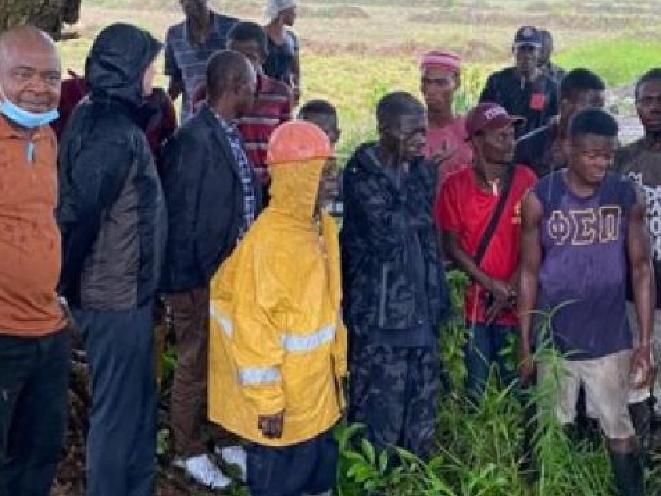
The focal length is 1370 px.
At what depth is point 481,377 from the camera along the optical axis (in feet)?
17.5

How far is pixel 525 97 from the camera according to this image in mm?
7708

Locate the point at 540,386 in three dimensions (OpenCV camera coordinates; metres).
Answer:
(0.75, 0.50, 4.87)

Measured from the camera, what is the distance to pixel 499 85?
775 cm

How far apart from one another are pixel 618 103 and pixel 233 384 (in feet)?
56.8

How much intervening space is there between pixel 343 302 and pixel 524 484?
3.10ft

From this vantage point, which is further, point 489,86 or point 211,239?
point 489,86

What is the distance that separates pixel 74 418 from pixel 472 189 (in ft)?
5.96

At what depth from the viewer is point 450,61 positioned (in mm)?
6544

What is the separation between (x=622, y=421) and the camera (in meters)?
4.85

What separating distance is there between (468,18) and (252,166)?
40.9m

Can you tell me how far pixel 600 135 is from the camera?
4.74 metres

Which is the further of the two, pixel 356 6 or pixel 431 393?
pixel 356 6

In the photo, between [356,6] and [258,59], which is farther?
[356,6]

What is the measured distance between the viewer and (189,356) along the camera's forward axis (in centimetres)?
541

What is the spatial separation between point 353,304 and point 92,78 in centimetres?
118

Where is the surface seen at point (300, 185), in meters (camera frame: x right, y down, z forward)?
(-0.09, -0.20, 4.44)

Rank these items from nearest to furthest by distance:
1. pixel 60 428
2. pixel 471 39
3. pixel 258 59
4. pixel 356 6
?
pixel 60 428 < pixel 258 59 < pixel 471 39 < pixel 356 6

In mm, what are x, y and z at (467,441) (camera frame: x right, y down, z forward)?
(514, 726, 5131)

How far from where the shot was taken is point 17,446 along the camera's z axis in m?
4.42

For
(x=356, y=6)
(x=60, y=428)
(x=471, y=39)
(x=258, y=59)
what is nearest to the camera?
(x=60, y=428)

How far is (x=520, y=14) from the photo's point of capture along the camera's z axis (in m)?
50.0

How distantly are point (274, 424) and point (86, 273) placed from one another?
2.76 feet
